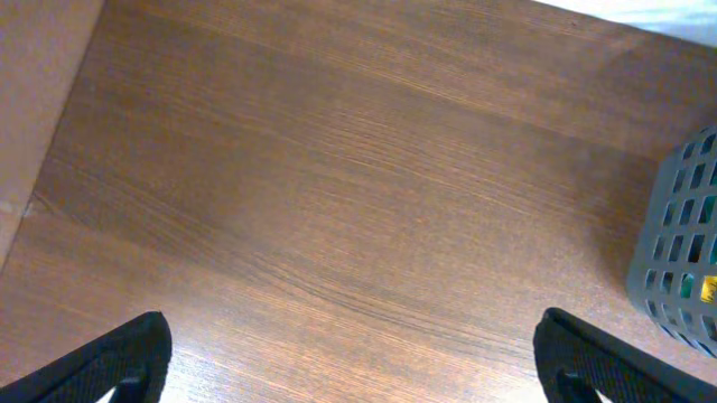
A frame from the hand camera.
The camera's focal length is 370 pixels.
What is the distance between the camera and the spot at x=245, y=205?
A: 77 cm
B: 43 cm
B

Find the distance between the spot at x=538, y=37 and the camera.
A: 27 cm
B: 11 cm
C: 17 cm
D: 43 cm
D

Estimate the real-world distance between the spot at x=245, y=205 and the spot at x=46, y=114.
A: 18 cm
B: 28 cm
B

How far does the camera sit from the spot at x=80, y=127?
A: 45 cm
B: 26 cm
C: 79 cm
D: 138 cm
A

